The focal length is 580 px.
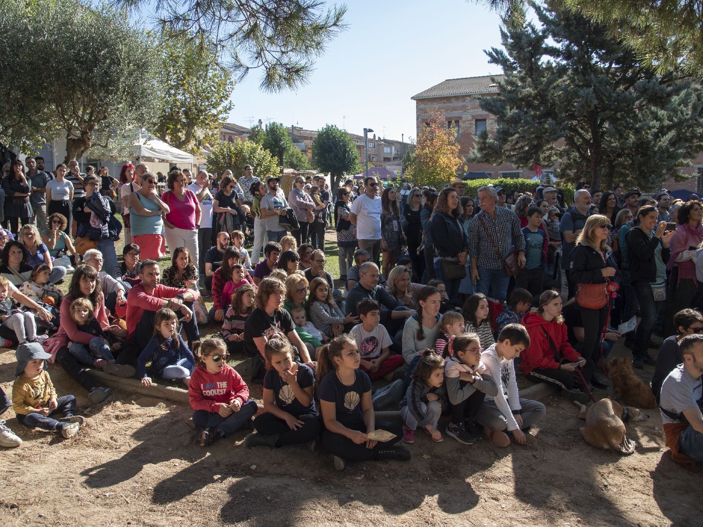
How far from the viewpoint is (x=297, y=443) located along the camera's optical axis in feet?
15.0

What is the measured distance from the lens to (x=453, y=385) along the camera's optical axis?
4820mm

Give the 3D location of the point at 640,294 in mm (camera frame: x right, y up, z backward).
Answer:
(3346, -361, -6839)

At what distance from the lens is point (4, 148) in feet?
44.1

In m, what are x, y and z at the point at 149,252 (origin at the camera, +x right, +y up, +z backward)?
(-2.79, 0.16, -8.00)

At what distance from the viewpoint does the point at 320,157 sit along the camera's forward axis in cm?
5770

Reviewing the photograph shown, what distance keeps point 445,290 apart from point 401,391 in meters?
2.42

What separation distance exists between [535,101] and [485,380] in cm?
2064

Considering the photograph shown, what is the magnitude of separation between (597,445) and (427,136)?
31.8 m

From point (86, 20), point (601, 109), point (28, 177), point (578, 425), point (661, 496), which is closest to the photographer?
point (661, 496)

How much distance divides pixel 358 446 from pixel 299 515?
780 mm

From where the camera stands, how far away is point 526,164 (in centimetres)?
2462

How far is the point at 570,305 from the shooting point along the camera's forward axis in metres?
6.40

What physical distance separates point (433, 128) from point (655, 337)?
1166 inches

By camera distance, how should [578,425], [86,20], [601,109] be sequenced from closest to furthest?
[578,425], [86,20], [601,109]

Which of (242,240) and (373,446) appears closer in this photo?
(373,446)

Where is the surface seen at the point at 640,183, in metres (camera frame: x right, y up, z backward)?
(11.16, 3.10, -22.78)

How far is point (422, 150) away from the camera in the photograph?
35350mm

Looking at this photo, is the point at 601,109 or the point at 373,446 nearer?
the point at 373,446

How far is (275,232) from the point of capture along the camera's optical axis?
1032cm

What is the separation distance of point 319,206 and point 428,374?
7.72m

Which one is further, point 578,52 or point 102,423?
point 578,52

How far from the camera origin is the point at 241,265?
685 centimetres
